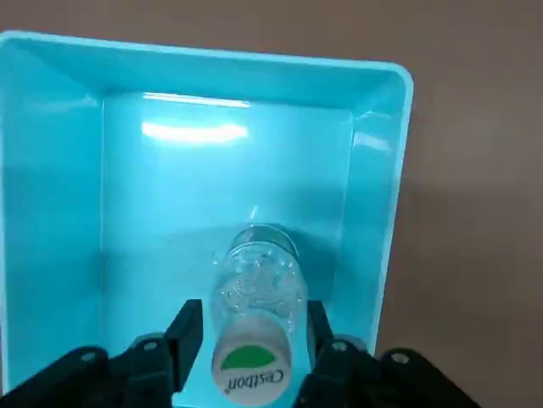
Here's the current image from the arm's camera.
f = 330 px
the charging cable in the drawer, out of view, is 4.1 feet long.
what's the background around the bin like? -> a plain brown surface
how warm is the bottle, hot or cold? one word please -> unknown
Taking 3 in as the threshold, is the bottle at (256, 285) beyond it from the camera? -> yep
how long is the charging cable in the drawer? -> the charging cable is 4.1 feet long.
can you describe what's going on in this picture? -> a clear plastic bottle with a white cap end is between two black gripper fingers. it's over a shiny light blue bin that looks otherwise empty.
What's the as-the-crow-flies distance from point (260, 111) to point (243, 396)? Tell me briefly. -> Roughly 8.8 in in a straight line.
